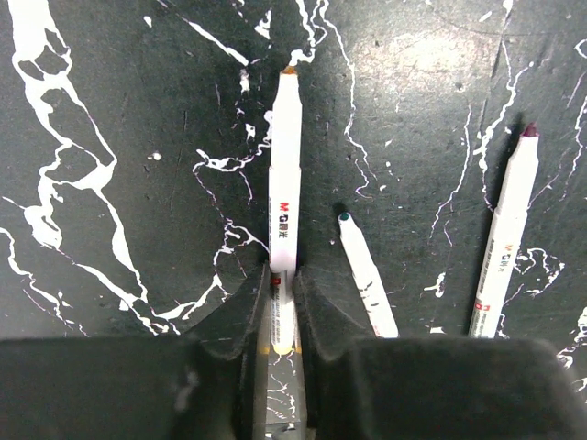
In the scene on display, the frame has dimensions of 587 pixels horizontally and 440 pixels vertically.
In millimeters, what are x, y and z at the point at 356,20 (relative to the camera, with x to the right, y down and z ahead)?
(18, -51, 90)

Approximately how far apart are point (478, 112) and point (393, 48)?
0.033 metres

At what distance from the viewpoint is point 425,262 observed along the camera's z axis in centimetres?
14.6

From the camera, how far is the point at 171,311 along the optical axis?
0.545 ft

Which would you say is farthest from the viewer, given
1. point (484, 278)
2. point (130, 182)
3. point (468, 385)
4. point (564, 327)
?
point (564, 327)

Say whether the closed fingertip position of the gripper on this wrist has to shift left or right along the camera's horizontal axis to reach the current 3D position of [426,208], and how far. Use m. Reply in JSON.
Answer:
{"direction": "right", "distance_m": 0.051}

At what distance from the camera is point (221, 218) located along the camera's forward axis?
131 mm

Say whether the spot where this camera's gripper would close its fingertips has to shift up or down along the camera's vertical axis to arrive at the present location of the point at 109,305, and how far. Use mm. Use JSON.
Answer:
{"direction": "down", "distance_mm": 19}

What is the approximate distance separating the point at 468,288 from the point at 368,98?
10.0cm

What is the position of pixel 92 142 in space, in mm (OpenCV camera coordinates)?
(-61, -25, 112)

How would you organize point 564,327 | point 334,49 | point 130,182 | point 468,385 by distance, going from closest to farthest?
point 468,385 < point 334,49 < point 130,182 < point 564,327

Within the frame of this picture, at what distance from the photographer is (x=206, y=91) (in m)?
0.102

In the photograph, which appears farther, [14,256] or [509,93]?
[14,256]

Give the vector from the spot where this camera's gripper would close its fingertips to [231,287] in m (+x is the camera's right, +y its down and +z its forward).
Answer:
(-0.022, 0.009, 0.006)

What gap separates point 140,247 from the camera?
0.140 m

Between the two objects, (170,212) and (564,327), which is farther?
(564,327)

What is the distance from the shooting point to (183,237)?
0.450 feet

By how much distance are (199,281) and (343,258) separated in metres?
0.061

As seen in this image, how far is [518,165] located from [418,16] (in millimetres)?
55

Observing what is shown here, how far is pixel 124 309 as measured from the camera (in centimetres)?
16.5

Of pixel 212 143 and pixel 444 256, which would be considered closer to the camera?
pixel 212 143

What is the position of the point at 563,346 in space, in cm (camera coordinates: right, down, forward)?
(14.4, 6.5, 18.6)

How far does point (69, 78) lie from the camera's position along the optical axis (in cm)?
9.9

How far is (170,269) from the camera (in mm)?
148

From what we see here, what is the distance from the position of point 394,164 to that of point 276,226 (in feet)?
0.147

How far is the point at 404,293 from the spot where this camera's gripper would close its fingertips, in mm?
56

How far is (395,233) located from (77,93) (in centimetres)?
11.4
